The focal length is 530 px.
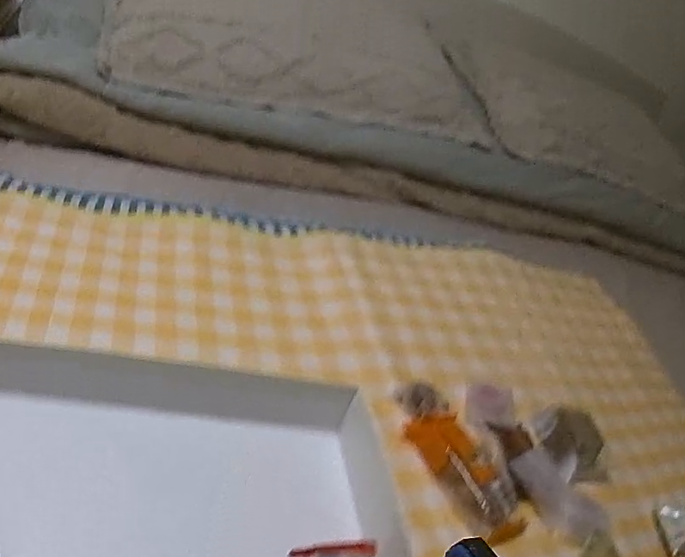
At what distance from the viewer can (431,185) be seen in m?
1.078

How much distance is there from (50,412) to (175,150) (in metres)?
0.645

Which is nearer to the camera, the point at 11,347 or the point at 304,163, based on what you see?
the point at 11,347

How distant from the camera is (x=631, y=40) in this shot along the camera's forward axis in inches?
57.95

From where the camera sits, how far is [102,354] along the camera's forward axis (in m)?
0.371

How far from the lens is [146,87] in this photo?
886 mm

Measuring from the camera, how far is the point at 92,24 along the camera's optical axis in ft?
3.231

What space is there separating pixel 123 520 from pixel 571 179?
1.161 m

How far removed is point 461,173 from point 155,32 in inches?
25.30

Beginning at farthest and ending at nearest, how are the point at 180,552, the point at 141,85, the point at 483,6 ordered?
1. the point at 483,6
2. the point at 141,85
3. the point at 180,552

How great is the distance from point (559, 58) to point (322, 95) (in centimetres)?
90.9

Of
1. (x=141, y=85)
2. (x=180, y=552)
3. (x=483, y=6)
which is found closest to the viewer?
(x=180, y=552)

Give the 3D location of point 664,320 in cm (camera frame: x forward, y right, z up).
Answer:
(103.8, 70.1, -5.1)

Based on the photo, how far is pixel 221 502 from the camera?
34.4cm

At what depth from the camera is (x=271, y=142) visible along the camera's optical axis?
96.0cm

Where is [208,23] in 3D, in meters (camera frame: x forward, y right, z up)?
(0.989, -0.232, 0.513)

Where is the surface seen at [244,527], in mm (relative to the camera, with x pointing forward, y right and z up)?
(333, -61, -163)

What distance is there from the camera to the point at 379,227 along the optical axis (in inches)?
37.47

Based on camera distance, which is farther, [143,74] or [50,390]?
[143,74]

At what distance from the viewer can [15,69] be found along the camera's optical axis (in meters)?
0.793

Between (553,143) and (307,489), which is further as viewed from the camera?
(553,143)

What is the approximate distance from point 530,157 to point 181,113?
2.376 feet

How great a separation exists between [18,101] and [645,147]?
150.9 cm
